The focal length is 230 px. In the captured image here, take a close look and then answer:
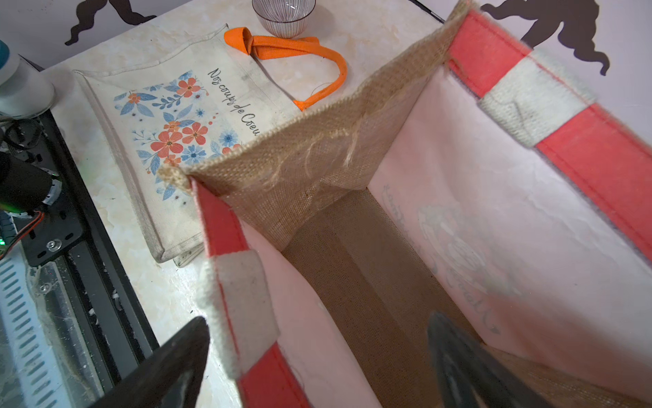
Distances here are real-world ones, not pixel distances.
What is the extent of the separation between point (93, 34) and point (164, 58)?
0.203 metres

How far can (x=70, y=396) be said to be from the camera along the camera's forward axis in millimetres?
257

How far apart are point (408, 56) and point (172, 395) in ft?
0.591

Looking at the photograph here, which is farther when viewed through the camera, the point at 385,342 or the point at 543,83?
the point at 385,342

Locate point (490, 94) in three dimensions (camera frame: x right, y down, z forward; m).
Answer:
(0.101, -0.063, 0.143)

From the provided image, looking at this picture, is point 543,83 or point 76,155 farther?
point 76,155

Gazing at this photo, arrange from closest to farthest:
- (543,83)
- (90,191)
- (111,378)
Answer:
(543,83)
(111,378)
(90,191)

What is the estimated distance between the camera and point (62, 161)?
1.151 feet

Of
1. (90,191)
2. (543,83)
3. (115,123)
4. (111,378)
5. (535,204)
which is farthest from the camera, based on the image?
(115,123)

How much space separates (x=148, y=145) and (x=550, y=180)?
47.6 cm

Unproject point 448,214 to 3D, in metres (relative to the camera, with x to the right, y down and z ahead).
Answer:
(0.119, 0.009, 0.231)

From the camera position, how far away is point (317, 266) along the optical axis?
0.317m

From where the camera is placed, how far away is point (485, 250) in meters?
0.214

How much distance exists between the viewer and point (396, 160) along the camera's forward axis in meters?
0.256

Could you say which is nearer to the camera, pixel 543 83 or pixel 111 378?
pixel 543 83

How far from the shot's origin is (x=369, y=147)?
207mm

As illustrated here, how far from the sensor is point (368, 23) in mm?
481

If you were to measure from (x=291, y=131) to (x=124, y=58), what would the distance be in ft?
1.751

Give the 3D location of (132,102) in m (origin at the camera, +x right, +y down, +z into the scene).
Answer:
(-0.334, -0.163, 0.382)

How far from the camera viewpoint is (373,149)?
0.215 m

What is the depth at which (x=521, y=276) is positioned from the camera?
7.76 inches

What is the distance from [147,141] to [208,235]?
1.238 feet

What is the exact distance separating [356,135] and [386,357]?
0.253 metres
